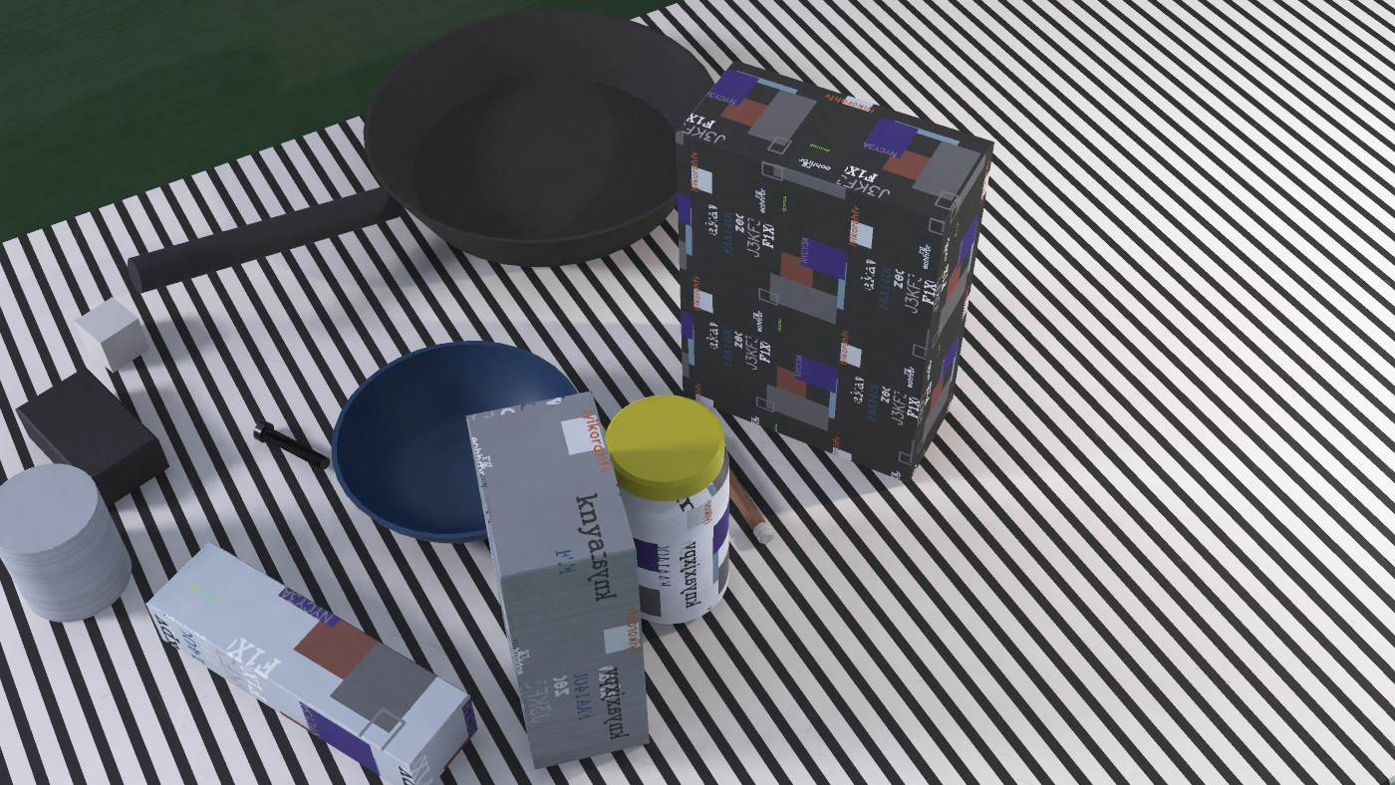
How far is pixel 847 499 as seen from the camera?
94.8cm

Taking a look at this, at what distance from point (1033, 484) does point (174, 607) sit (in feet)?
1.575

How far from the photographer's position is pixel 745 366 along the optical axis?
950mm

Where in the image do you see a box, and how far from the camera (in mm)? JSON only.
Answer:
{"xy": [825, 264], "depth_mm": 858}

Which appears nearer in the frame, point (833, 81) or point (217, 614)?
point (217, 614)

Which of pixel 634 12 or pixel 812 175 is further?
pixel 634 12

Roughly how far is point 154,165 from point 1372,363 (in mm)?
959

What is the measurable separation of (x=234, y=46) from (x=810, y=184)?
0.700m

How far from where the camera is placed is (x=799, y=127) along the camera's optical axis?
0.844 meters

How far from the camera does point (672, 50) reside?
115.5 centimetres

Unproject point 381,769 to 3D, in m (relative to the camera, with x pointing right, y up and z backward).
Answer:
(-0.159, -0.189, -0.828)

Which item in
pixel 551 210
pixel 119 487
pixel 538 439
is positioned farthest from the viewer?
pixel 551 210

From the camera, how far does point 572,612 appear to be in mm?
740

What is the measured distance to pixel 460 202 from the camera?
3.640 ft

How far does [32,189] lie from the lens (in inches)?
52.61

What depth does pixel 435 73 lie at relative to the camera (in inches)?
45.71

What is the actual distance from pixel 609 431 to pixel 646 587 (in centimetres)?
9.5

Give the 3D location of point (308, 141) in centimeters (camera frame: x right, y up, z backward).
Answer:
(-27.3, 17.6, -115.8)
